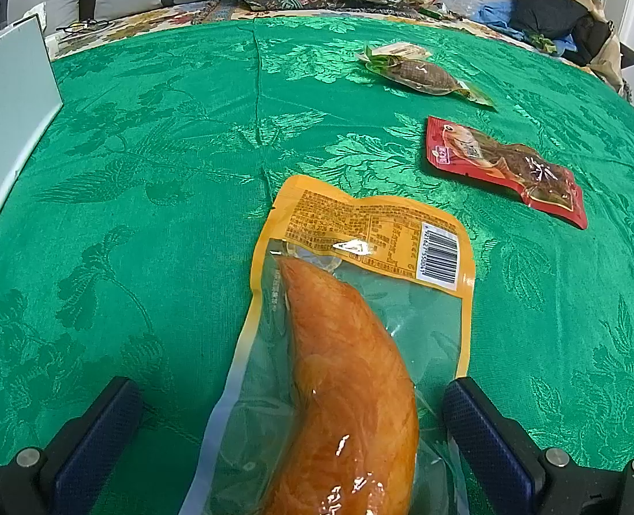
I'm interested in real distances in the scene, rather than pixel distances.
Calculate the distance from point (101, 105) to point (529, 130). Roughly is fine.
The Euclidean distance from point (101, 105) to point (529, 130) measures 358 mm.
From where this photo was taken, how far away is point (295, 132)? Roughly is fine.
Along the camera's viewing axis, point (295, 132) is 206 mm out.
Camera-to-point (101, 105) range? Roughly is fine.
The distance between the lens and point (101, 105) is 240 mm.
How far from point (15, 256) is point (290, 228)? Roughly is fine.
The vector from point (290, 228) to point (15, 256) has a length of 146 mm.
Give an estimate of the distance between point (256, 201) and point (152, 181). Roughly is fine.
The estimated distance from point (152, 181) to point (256, 201) is 61 mm.
